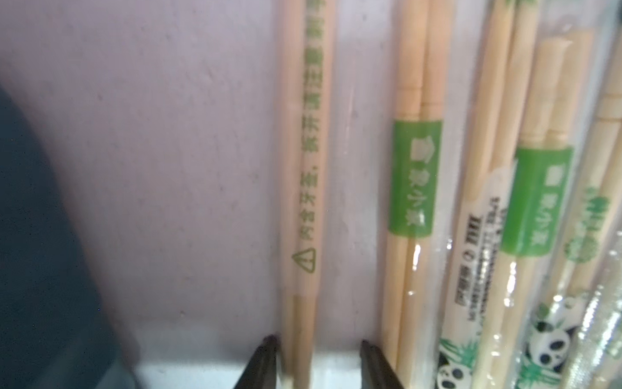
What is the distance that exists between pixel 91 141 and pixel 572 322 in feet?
0.463

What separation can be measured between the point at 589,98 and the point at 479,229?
0.121ft

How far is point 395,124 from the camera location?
0.068 metres

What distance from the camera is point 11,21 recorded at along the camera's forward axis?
0.064 meters

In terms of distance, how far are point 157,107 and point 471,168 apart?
0.077m

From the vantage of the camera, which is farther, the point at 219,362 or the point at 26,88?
the point at 219,362

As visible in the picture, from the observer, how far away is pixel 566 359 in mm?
89

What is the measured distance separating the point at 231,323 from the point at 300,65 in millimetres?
72

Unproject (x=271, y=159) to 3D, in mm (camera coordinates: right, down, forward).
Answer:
(-10, -8, 72)

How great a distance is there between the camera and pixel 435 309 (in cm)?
8.5

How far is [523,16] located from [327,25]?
1.64 inches

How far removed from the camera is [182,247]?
8.0 centimetres

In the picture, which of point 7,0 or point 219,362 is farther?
point 219,362

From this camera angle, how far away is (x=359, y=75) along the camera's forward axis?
2.60 inches

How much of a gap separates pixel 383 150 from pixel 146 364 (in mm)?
98

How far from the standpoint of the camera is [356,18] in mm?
63

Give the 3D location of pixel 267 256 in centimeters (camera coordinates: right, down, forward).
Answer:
(-1.2, 1.6, 8.1)

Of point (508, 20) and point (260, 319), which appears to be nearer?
point (508, 20)

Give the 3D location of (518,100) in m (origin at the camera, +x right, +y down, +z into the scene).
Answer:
(0.048, -0.020, 0.066)

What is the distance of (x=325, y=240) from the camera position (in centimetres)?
7.9

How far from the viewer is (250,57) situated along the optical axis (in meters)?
0.065
